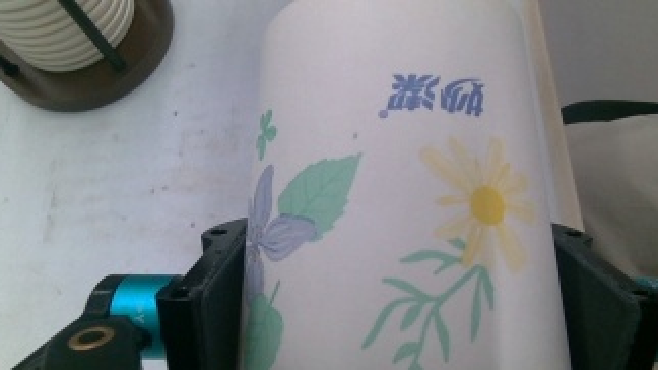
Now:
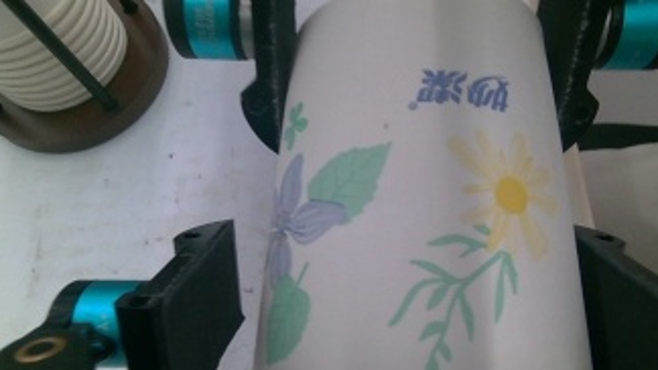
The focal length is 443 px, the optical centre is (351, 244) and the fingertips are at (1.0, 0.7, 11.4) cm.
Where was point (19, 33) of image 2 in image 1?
out of view
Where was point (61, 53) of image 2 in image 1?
[76, 14]
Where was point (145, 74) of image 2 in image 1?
[151, 36]
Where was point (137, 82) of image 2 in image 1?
[144, 44]
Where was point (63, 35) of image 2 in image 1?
out of view
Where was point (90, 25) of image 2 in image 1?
out of view
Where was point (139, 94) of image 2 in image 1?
[145, 56]
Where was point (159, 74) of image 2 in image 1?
[164, 37]
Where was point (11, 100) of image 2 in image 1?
[26, 62]
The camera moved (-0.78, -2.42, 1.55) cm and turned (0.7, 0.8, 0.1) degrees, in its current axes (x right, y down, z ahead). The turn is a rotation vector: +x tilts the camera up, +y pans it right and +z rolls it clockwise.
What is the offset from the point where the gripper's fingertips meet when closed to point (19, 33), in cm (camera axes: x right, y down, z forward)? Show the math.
In image 1: out of view, so can't triangulate
Depth ≈ 18.7 cm
Right of the camera ≈ -14.2 cm
Down from the camera ≈ -9.0 cm
Offset = (right, down, depth) − fingertips = (-14.2, -9.0, 18.7) − (1.0, 0.7, 11.4) = (-15.2, -9.7, 7.3) cm
Would closing now pinch that exact spot? no
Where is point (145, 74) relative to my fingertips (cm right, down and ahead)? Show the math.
In image 1: (151, 36)
Lens distortion: small
With the camera's turn undone = (151, 36) rotated by (-0.7, -0.8, -0.1) degrees = (144, 42)
Parallax in y = 42 − 74 = -32 px
Pixels from centre = 42 − 244 = -202 px
Depth = (focal length × move down − pixels from centre × move ahead) / parallax = (443 × (-2.42) − (-202) × 1.55) / (-32) = (-1072.06 − (-313.1)) / (-32) = -758.96 / (-32) = 23.7 cm
Right of the camera ≈ -11.2 cm
Down from the camera ≈ -9.2 cm
Offset = (right, down, depth) − fingertips = (-11.2, -9.2, 23.7) − (1.0, 0.7, 11.4) = (-12.2, -9.9, 12.3) cm
Would closing now pinch that exact spot? no
